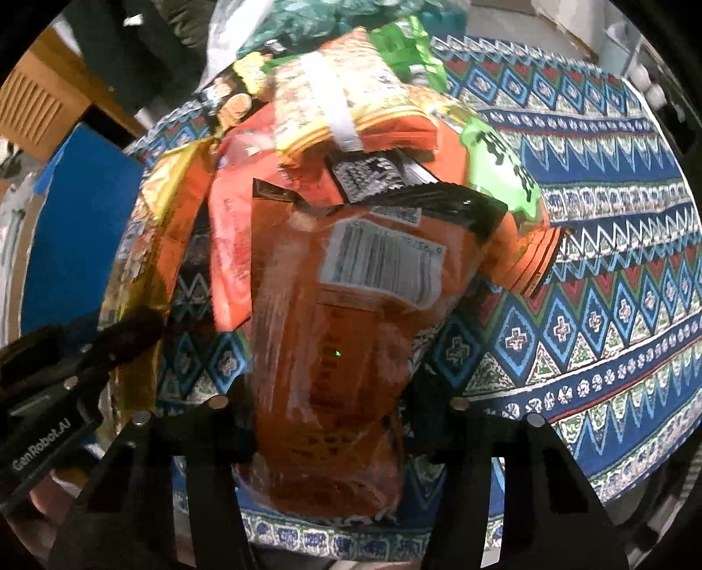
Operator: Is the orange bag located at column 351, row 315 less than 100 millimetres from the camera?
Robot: yep
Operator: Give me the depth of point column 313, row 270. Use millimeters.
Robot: 78 millimetres
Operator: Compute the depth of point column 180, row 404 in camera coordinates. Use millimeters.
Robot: 156 millimetres
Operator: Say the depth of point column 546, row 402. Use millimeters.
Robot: 113 millimetres
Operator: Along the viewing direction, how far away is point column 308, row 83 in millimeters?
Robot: 94 millimetres
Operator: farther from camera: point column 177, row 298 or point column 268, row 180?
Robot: point column 177, row 298
